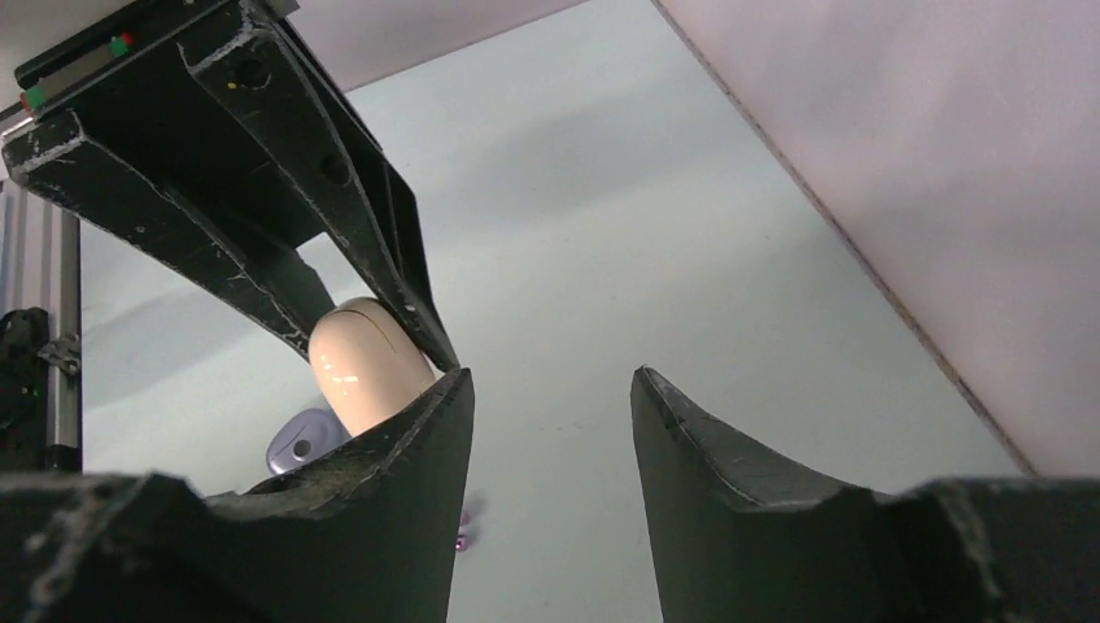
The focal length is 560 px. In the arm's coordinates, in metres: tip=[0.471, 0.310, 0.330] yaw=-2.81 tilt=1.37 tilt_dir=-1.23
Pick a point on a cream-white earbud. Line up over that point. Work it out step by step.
Cream-white earbud: pixel (372, 369)
Going straight down, the gripper lands at: (587, 524)
Gap right in the image ≈ -0.052 m
Gap up in the image ≈ 0.006 m
Image right, in the arm's axes = (cos(yaw), sin(yaw)) = (cos(-2.81), sin(-2.81)) = (-0.946, -0.326)
Image up, in the arm's axes = (-sin(yaw), cos(yaw)) = (0.326, -0.946)
Move = gap right × image right + gap up × image up = -0.052 × (-0.946, -0.326) + 0.006 × (0.326, -0.946) = (0.051, 0.011) m
Goal = tip + move = (0.471, 0.310) + (0.051, 0.011) = (0.522, 0.321) m
Length of the move = √(0.051² + 0.011²) = 0.052 m
Already lined up (within 0.02 m)? 0.052 ≥ 0.02, so no
